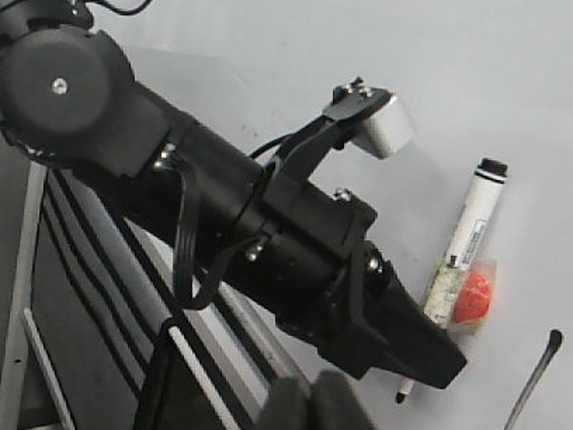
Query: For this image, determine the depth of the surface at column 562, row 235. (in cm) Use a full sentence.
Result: The surface at column 562, row 235 is at a depth of 31.0 centimetres.
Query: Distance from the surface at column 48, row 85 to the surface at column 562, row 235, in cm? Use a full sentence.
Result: The estimated distance from the surface at column 48, row 85 to the surface at column 562, row 235 is 22.9 centimetres.
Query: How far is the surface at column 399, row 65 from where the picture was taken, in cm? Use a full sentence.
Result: Looking through the camera, the surface at column 399, row 65 is about 39.8 centimetres away.
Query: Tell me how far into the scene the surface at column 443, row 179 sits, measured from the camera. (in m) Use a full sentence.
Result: The distance between the lens and the surface at column 443, row 179 is 0.370 metres.
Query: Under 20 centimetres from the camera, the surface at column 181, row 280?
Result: No
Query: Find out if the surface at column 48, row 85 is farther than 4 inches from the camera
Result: Yes
